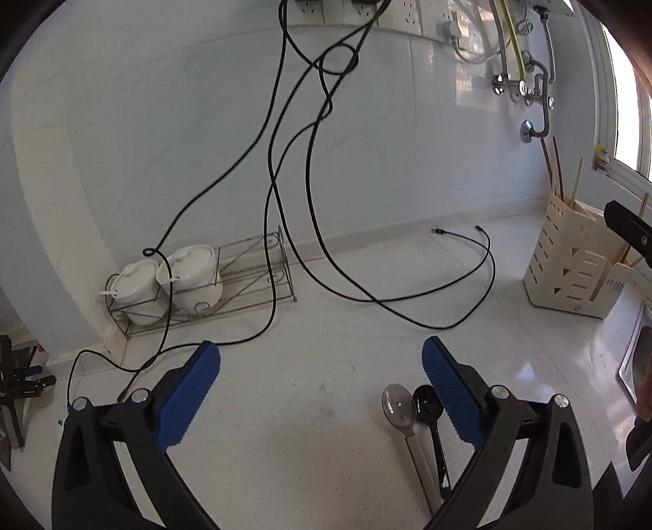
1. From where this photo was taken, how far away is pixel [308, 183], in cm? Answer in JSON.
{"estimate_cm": 37.8}
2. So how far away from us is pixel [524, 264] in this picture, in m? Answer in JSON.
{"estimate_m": 0.377}
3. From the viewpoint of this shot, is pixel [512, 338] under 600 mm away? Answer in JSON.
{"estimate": true}
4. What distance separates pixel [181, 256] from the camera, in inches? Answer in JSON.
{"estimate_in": 12.4}
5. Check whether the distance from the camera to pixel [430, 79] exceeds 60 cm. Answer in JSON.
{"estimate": false}
